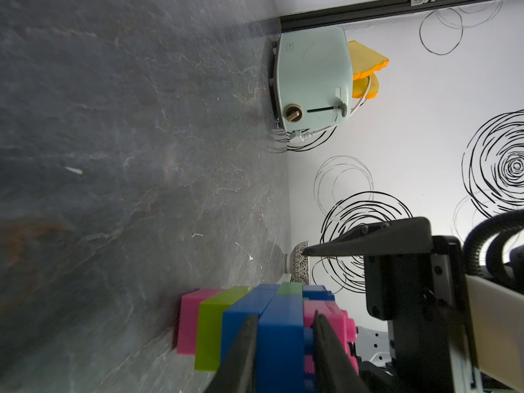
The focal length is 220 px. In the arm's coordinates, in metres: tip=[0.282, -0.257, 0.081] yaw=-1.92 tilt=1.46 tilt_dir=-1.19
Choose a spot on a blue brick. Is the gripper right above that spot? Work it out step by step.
Blue brick: at (280, 325)
Spot straight below the gripper: (130, 317)
Offset right in the image ≈ -0.017 m, ignoring height (the point only appears right of the landing spot because of the viewpoint)
Offset up in the image ≈ 0.003 m
Image right, in the arm's axes = (cos(yaw), sin(yaw)) = (cos(-1.92), sin(-1.92)) = (-0.342, -0.940)
Image up, in the arm's axes = (-sin(yaw), cos(yaw)) = (0.940, -0.342)
Move = offset right * image right + offset up * image up = -0.017 * (-0.342, -0.940) + 0.003 * (0.940, -0.342) = (0.009, 0.015) m
Goal = tip + move = (0.282, -0.257) + (0.009, 0.015) = (0.291, -0.242) m
Distance to move = sqrt(0.009^2 + 0.015^2) = 0.017 m
Lined up (within 0.02 m)? 0.017 < 0.02, so yes
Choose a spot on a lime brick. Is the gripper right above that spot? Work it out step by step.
Lime brick: at (212, 307)
Spot straight below the gripper: (130, 317)
Offset right in the image ≈ 0.015 m
Offset up in the image ≈ 0.002 m
Image right, in the arm's axes = (cos(yaw), sin(yaw)) = (cos(-1.92), sin(-1.92)) = (-0.342, -0.940)
Image up, in the arm's axes = (-sin(yaw), cos(yaw)) = (0.940, -0.342)
Move = offset right * image right + offset up * image up = 0.015 * (-0.342, -0.940) + 0.002 * (0.940, -0.342) = (-0.003, -0.015) m
Goal = tip + move = (0.282, -0.257) + (-0.003, -0.015) = (0.279, -0.272) m
Distance to move = sqrt((-0.003)^2 + (-0.015)^2) = 0.015 m
Lined up (within 0.02 m)? 0.015 < 0.02, so yes
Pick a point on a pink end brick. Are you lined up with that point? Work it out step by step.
Pink end brick: at (188, 314)
Spot straight below the gripper: (130, 317)
Offset right in the image ≈ 0.035 m
Offset up in the image ≈ -0.005 m
Image right, in the arm's axes = (cos(yaw), sin(yaw)) = (cos(-1.92), sin(-1.92)) = (-0.342, -0.940)
Image up, in the arm's axes = (-sin(yaw), cos(yaw)) = (0.940, -0.342)
Move = offset right * image right + offset up * image up = 0.035 * (-0.342, -0.940) + (-0.005) * (0.940, -0.342) = (-0.017, -0.031) m
Goal = tip + move = (0.282, -0.257) + (-0.017, -0.031) = (0.265, -0.288) m
Distance to move = sqrt((-0.017)^2 + (-0.031)^2) = 0.035 m
Lined up (within 0.02 m)? 0.035 >= 0.02, so no
